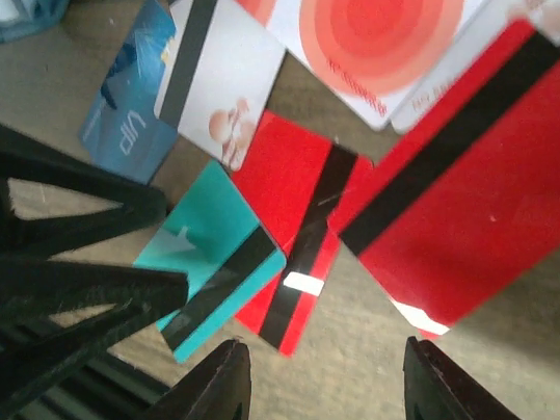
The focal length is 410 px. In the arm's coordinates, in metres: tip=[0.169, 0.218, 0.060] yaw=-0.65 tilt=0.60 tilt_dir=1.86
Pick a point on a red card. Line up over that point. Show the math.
Red card: at (531, 148)
Where the gripper would land: (396, 306)
Offset right in the picture ≈ 0.038 m
Offset up in the picture ≈ 0.052 m
Picture right, in the arm's axes = (cos(yaw), sin(yaw)) = (cos(-0.65), sin(-0.65)) = (0.796, -0.605)
Picture up, in the arm's axes = (-sin(yaw), cos(yaw)) = (0.605, 0.796)
Move = offset right × picture right + offset up × picture up = 0.038 × (0.796, -0.605) + 0.052 × (0.605, 0.796) = (0.062, 0.018) m
Target = tip + move = (0.169, 0.218) + (0.062, 0.018) = (0.231, 0.236) m
Distance to move = √(0.062² + 0.018²) = 0.065 m
Lined up before the move (within 0.02 m)? 0.065 ≥ 0.02, so no
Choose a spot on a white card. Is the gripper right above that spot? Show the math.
White card: at (219, 77)
Where the gripper would land: (396, 306)
Offset right in the picture ≈ -0.072 m
Offset up in the picture ≈ 0.083 m
Picture right, in the arm's axes = (cos(yaw), sin(yaw)) = (cos(-0.65), sin(-0.65)) = (0.796, -0.605)
Picture up, in the arm's axes = (-sin(yaw), cos(yaw)) = (0.605, 0.796)
Move = offset right × picture right + offset up × picture up = -0.072 × (0.796, -0.605) + 0.083 × (0.605, 0.796) = (-0.007, 0.110) m
Target = tip + move = (0.169, 0.218) + (-0.007, 0.110) = (0.162, 0.328) m
Distance to move = √((-0.007)² + 0.110²) = 0.110 m
Lined up (within 0.02 m)? 0.110 ≥ 0.02, so no
